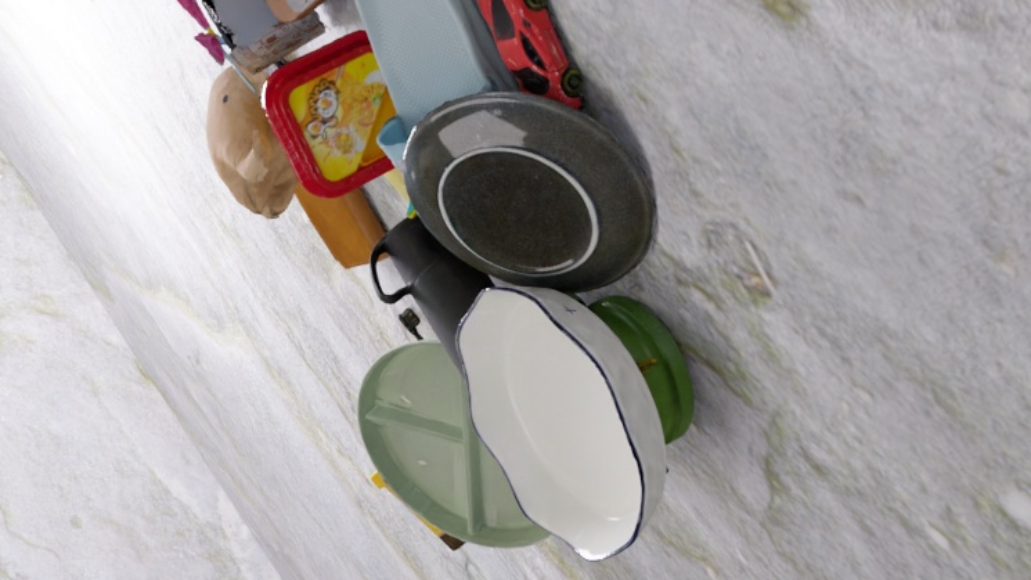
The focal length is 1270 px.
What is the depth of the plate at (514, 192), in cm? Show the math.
Endpoints: (408, 193), (654, 193)
Physical size ≈ 16.5 cm
Apparent size = 654 − 408 = 246 px
Distance = focal length × physical size / apparent size = 1270 × 16.5 / 246 = 85.2 cm
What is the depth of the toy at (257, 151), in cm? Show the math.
Endpoints: (225, 67), (274, 218)
Physical size ≈ 14.3 cm
Apparent size = √((274 − 225)² + (218 − 67)²) = 159 px
Distance = focal length × physical size / apparent size = 1270 × 14.3 / 159 = 114.2 cm
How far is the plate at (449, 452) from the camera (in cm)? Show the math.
Endpoints: (396, 348), (507, 547)
Physical size ≈ 21.2 cm
Apparent size = √((507 − 396)² + (547 − 348)²) = 228 px
Distance = focal length × physical size / apparent size = 1270 × 21.2 / 228 = 118.1 cm
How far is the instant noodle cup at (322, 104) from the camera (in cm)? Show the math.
Endpoints: (305, 54), (368, 182)
Physical size ≈ 11.9 cm
Apparent size = √((368 − 305)² + (182 − 54)²) = 143 px
Distance = focal length × physical size / apparent size = 1270 × 11.9 / 143 = 105.7 cm
